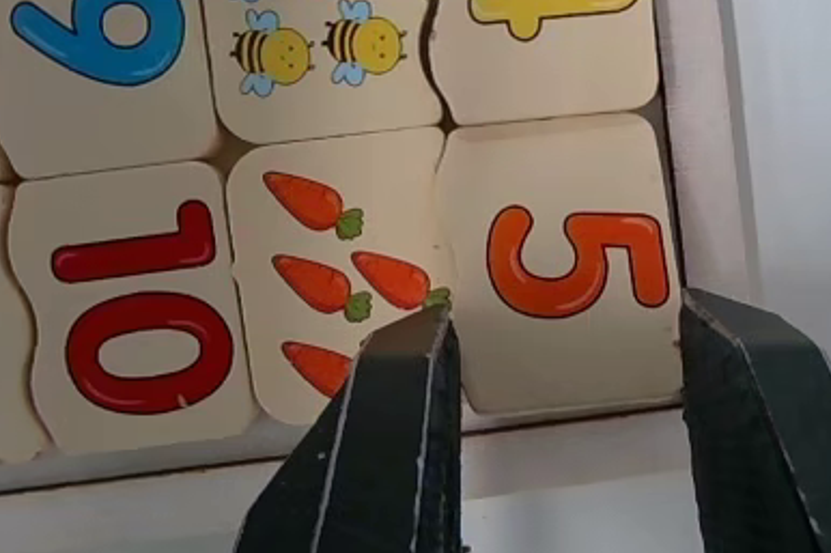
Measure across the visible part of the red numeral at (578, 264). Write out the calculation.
Actual span ≈ 1.2 cm
Edges: (578, 214), (578, 313)
Apparent span = 313 - 214 = 99 px
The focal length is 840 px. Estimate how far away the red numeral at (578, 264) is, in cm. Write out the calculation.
Distance from the camera = focal length * actual span / apparent span = 840 * 1.2 / 99 = 10.2 cm
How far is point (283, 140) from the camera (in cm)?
10.3
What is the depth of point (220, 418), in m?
0.107
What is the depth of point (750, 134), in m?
0.107
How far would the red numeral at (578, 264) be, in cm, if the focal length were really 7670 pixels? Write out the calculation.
Distance from the camera = focal length * actual span / apparent span = 7670 * 1.2 / 99 = 93.0 cm
